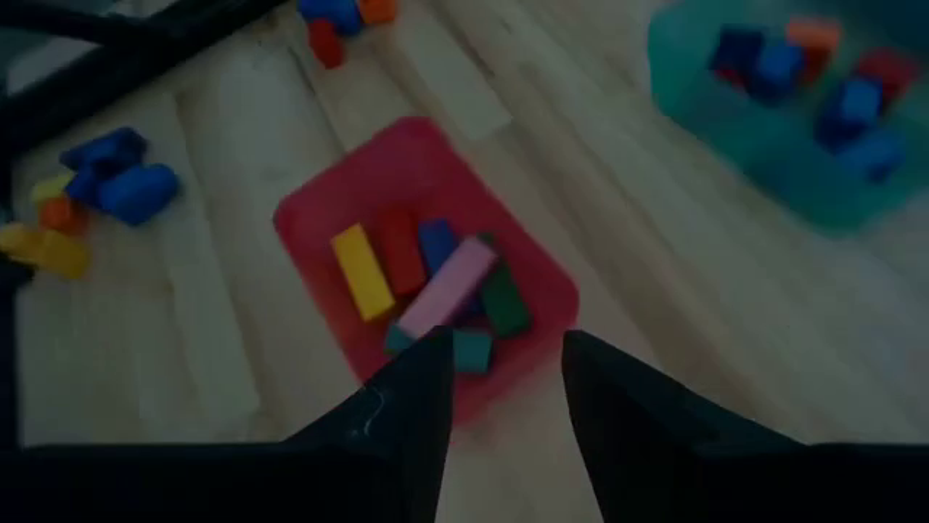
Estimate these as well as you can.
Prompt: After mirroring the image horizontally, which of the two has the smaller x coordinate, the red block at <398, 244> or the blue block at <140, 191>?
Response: The red block.

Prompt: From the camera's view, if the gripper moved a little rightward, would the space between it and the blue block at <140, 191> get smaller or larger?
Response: Larger.

